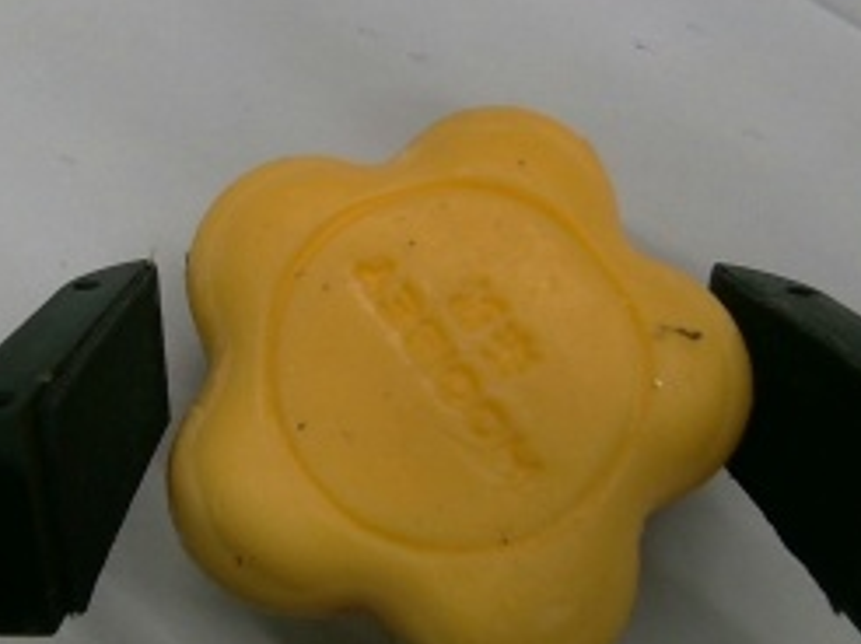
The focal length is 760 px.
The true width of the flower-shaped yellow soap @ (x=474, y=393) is 5.2 centimeters.
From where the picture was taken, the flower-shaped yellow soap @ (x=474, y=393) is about 7.7 centimeters away.
